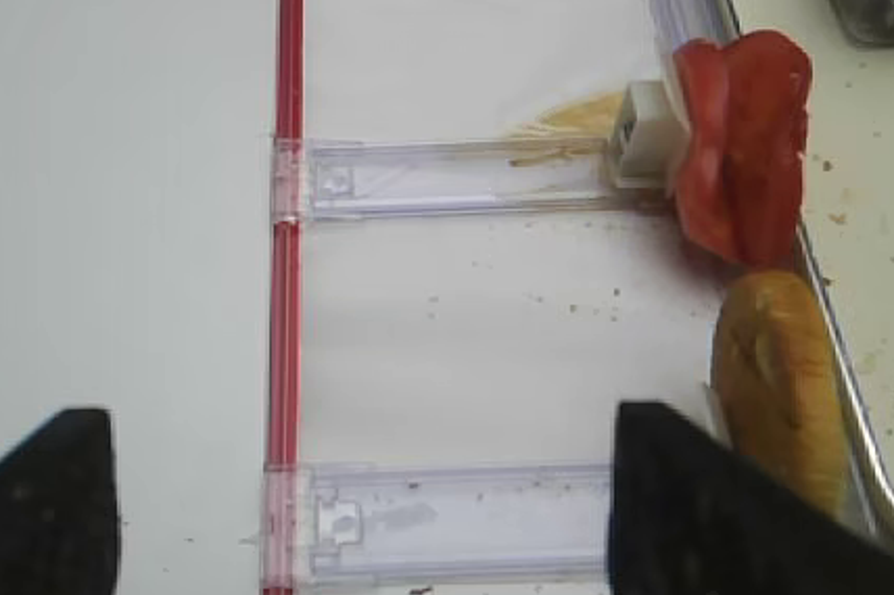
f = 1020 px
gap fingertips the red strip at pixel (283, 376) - 9.7 inches
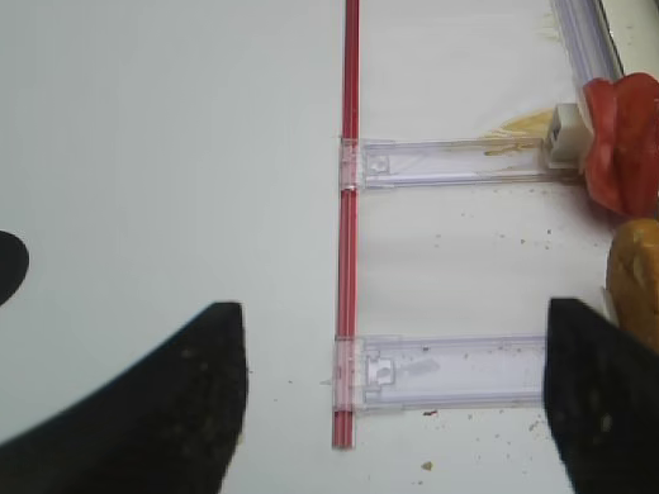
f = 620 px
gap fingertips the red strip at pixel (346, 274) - 9.8 inches
